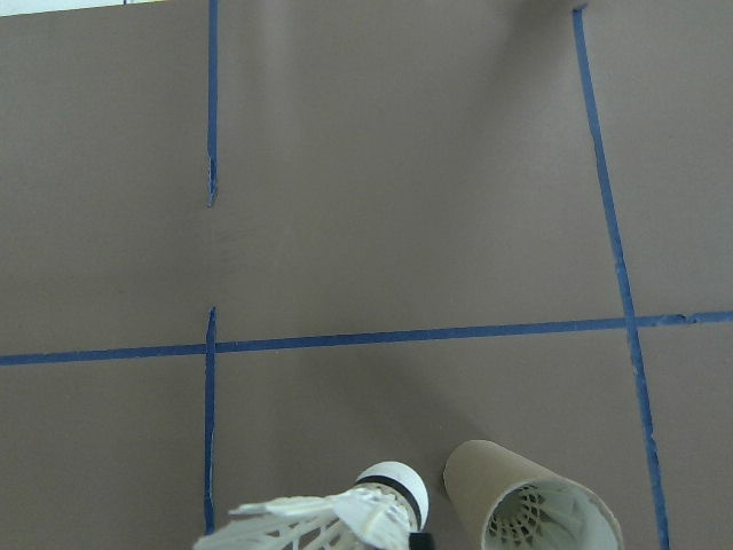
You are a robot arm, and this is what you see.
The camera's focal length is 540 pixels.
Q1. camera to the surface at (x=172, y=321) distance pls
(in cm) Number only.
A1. 52.7

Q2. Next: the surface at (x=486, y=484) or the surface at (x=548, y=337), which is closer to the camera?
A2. surface at (x=486, y=484)

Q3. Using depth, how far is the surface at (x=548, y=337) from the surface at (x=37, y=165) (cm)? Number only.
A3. 55.4

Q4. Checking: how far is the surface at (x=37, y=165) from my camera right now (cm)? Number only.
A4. 57.3

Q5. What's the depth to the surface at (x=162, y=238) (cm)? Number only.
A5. 54.6

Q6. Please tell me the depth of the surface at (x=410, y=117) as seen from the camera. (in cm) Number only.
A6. 55.8

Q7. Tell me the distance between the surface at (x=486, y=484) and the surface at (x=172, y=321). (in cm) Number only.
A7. 33.6

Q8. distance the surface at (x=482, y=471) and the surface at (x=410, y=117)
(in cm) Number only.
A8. 35.7

